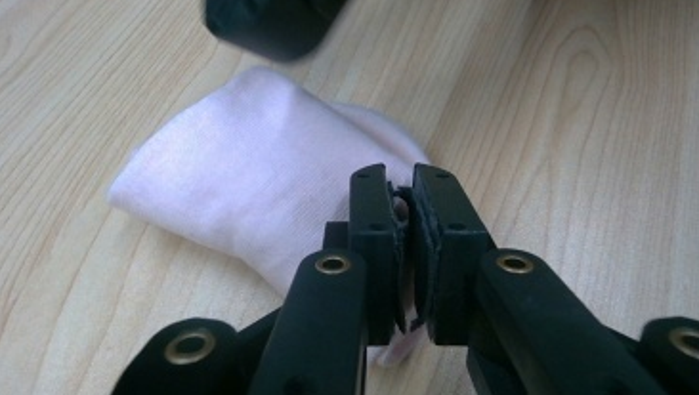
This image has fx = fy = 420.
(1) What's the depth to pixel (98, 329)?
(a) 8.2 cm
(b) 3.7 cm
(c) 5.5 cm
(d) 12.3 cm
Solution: d
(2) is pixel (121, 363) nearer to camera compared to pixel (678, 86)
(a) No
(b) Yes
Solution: b
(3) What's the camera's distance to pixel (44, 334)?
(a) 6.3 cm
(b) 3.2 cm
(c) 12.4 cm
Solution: c
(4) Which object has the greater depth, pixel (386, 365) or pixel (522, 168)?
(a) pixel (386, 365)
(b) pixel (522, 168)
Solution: b
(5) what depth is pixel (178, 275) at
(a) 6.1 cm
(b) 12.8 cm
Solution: b
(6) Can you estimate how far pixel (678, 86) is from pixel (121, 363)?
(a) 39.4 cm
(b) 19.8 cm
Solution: b
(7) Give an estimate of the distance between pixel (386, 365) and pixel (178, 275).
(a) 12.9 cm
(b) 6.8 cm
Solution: b
